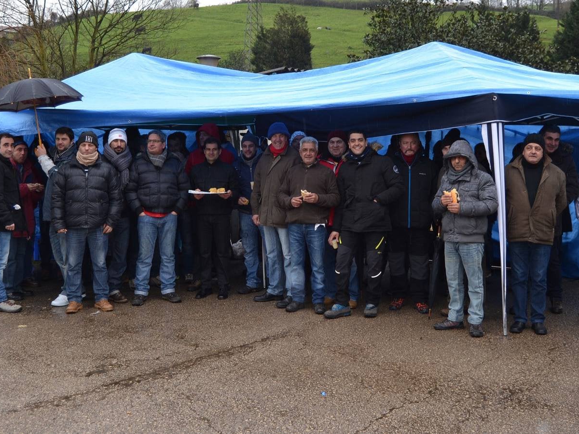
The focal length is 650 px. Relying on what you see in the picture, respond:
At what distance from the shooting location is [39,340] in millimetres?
5790

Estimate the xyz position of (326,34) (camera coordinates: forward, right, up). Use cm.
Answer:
(4889, 279, 1380)

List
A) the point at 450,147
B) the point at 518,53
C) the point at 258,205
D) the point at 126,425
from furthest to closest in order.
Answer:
the point at 518,53 → the point at 258,205 → the point at 450,147 → the point at 126,425

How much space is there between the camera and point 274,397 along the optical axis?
438cm

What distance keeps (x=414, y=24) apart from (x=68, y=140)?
10.4m

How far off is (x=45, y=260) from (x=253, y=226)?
2.90 meters

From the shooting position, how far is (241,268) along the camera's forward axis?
900 centimetres

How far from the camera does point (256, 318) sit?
6.45 metres

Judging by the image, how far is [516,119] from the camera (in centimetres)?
585

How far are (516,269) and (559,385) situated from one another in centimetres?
148

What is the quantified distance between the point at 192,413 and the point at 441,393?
169cm

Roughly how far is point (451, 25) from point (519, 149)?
378 inches

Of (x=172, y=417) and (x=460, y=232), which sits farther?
(x=460, y=232)

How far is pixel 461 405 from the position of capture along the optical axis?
423 cm

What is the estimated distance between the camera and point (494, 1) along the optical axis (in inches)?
1393

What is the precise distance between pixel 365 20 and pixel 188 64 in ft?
150

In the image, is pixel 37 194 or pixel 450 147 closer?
pixel 450 147

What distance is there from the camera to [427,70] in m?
6.84

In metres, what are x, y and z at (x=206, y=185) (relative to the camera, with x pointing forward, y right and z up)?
(7.17, -0.92, 0.34)

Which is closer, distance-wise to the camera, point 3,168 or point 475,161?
point 475,161

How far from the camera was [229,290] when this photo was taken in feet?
25.2

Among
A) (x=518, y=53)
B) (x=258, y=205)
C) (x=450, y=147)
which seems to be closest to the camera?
(x=450, y=147)

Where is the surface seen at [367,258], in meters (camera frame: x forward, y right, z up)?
(6.43, 0.78, -0.41)
